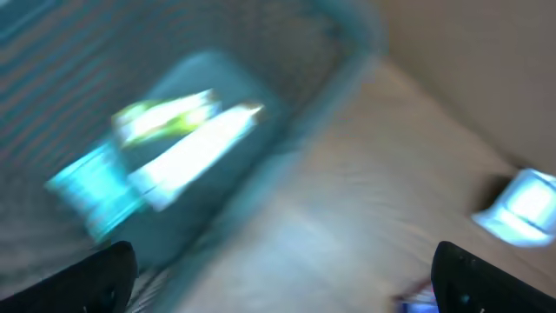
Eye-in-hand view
* **the spot at x=208, y=102 depth value:** 500 mm
* **depth of the spot at x=65, y=213:** 395 mm
* **the spot at x=321, y=149 z-depth:** 546 mm
* **distance from the spot at x=386, y=185 to the spot at x=488, y=137:** 271 mm
* **distance camera to the spot at x=283, y=116:** 513 mm
* **range to the spot at x=321, y=212:** 520 mm
